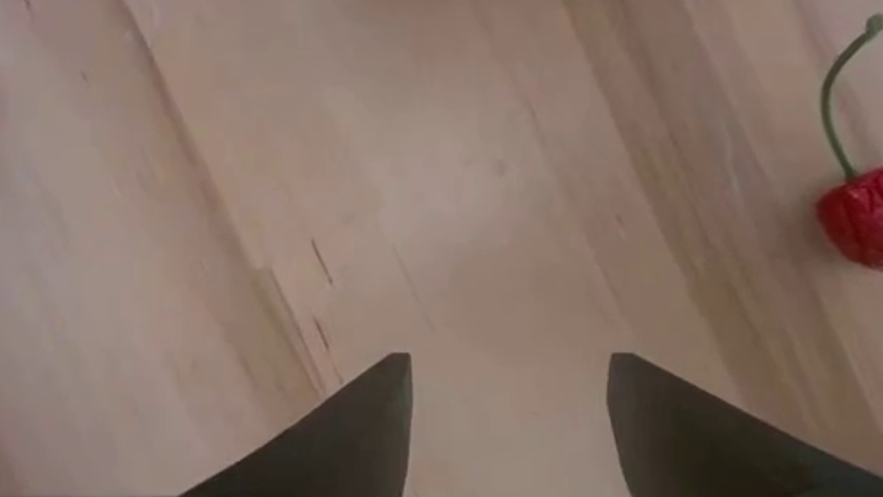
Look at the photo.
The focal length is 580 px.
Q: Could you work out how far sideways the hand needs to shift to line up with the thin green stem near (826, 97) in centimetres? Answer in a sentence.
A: The arm's lateral step to align the jaws with the thin green stem near (826, 97) is 7.5 cm to the right.
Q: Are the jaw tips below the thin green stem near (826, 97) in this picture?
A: Yes.
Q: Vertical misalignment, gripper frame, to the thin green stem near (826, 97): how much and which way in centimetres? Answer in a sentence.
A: Seen from the wrist camera, the thin green stem near (826, 97) sits off the gripper axis vertically, at 4.8 cm up.
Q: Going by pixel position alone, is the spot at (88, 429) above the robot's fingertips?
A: No.
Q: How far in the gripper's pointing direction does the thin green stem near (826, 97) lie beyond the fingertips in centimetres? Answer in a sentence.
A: Projected onto the approach axis, the distance from the fingertips to the thin green stem near (826, 97) comes to 4.4 cm.
